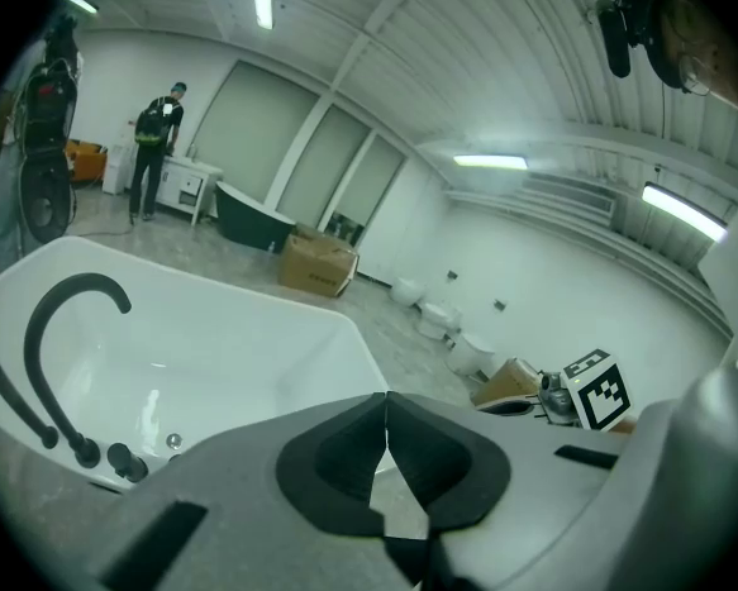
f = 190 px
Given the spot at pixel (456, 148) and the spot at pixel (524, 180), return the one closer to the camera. spot at pixel (524, 180)
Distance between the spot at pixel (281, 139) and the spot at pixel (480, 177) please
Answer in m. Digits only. 3.53
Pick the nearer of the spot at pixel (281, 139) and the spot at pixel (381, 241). spot at pixel (281, 139)
